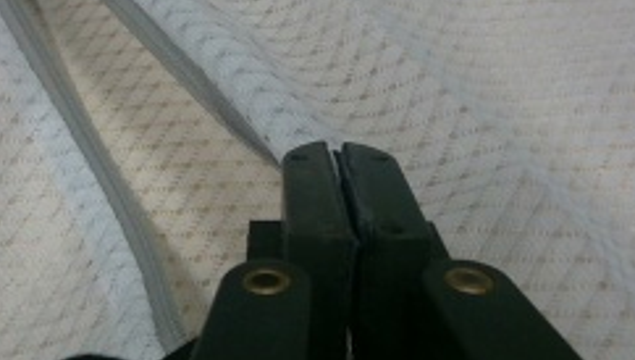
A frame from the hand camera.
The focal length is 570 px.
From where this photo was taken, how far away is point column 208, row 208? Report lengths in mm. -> 138 mm.
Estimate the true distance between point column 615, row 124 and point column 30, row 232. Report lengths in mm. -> 156 mm.
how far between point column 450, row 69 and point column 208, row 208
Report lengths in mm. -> 81 mm.
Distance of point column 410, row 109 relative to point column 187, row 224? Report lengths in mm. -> 67 mm.
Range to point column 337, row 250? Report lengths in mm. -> 79 mm.
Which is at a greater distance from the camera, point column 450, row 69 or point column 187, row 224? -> Point column 450, row 69.
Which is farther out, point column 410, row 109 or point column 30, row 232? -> Point column 410, row 109.
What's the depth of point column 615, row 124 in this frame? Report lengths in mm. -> 163 mm.
